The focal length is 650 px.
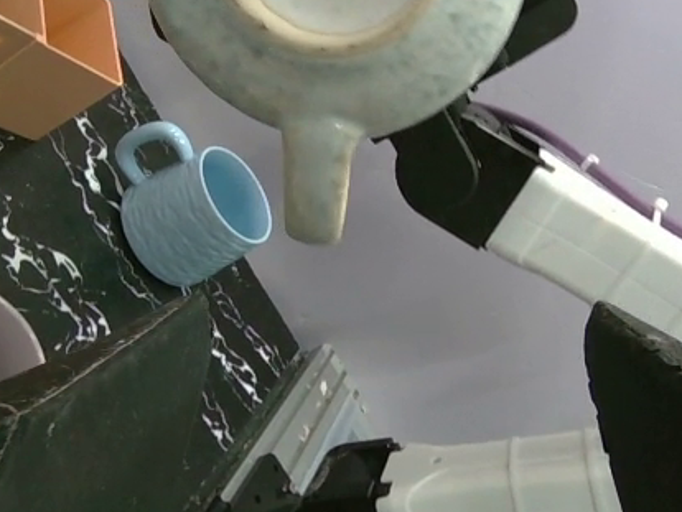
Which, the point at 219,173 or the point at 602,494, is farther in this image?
the point at 219,173

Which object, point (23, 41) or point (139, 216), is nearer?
point (23, 41)

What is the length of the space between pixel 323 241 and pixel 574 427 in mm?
626

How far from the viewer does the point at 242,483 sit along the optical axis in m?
0.54

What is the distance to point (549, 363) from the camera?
69.1 centimetres

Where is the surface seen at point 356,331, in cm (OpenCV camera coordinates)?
(1.9, 8.5, 73.7)

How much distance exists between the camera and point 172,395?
0.13 meters

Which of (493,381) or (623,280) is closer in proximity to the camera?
(623,280)

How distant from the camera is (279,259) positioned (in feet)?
2.36

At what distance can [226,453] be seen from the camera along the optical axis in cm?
54.5

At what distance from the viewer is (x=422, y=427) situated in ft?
2.50

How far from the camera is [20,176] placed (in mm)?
478

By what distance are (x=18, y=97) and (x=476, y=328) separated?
0.48 m

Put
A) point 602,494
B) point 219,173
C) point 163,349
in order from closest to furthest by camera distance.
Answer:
point 163,349
point 602,494
point 219,173

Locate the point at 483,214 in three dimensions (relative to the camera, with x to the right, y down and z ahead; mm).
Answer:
(73, -21, 326)

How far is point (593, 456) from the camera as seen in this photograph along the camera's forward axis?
0.38 m

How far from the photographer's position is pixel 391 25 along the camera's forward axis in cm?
13.3

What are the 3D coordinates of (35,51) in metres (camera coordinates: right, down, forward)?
(-0.194, -0.130, 0.424)

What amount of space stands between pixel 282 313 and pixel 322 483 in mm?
304

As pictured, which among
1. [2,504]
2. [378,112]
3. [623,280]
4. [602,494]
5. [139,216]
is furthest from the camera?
[139,216]

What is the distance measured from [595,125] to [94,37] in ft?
1.41

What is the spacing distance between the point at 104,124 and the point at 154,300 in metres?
0.17

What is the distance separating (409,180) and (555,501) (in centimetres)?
21.4
